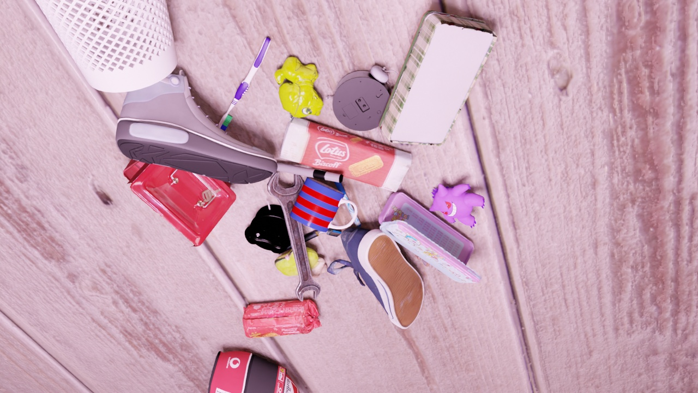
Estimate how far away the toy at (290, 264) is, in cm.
102.6
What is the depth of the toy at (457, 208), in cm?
91.9
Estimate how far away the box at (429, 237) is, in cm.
92.7
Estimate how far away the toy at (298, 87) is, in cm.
80.9
